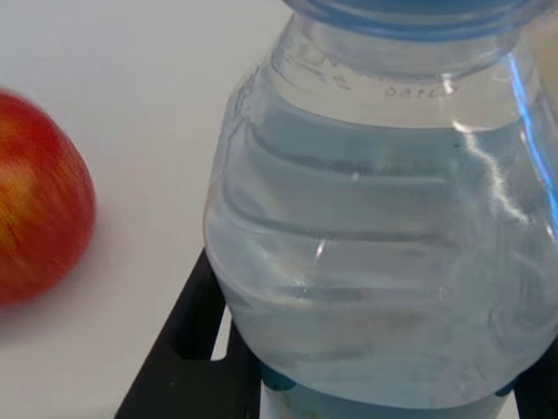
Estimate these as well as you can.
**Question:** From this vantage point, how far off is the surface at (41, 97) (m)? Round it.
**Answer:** approx. 0.32 meters

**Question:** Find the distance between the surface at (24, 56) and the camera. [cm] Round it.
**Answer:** approx. 35 centimeters

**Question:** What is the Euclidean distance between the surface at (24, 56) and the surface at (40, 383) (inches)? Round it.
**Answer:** approx. 9 inches

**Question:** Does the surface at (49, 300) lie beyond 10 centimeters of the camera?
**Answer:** yes

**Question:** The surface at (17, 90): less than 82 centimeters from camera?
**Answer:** yes

